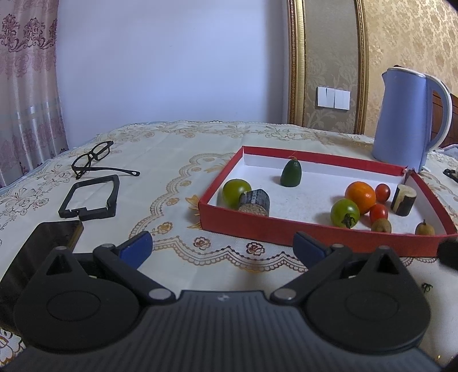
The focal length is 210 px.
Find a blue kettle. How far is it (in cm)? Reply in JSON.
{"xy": [403, 141], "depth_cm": 33.5}
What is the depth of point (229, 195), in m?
0.244
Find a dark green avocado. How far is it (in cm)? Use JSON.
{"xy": [291, 173], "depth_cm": 28.9}
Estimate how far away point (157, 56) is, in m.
0.843
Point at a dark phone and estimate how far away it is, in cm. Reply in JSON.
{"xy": [48, 235], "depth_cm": 18.6}
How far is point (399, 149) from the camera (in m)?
0.347
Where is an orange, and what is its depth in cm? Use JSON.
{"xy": [360, 193], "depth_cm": 22.2}
